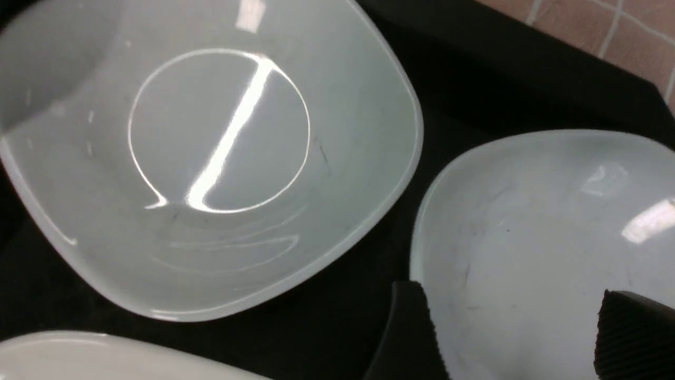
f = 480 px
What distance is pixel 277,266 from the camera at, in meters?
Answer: Approx. 0.150 meters
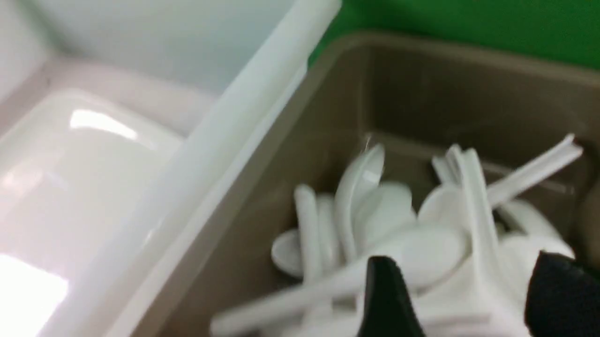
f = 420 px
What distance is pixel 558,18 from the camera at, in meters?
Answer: Approx. 0.239 meters
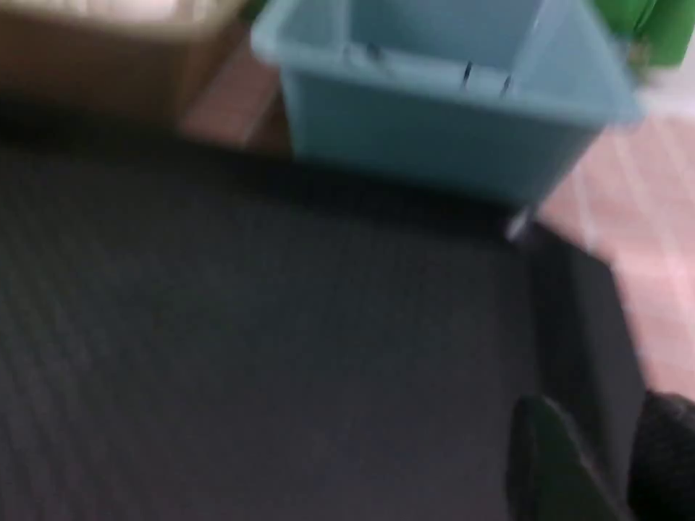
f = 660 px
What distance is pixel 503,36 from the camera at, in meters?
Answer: Approx. 0.599 meters
